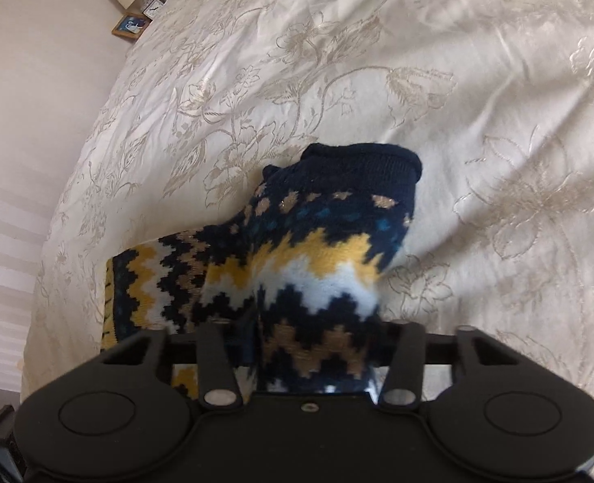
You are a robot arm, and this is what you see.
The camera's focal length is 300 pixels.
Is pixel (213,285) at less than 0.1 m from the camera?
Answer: No
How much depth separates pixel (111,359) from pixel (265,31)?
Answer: 0.212 m
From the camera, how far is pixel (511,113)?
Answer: 0.115 m
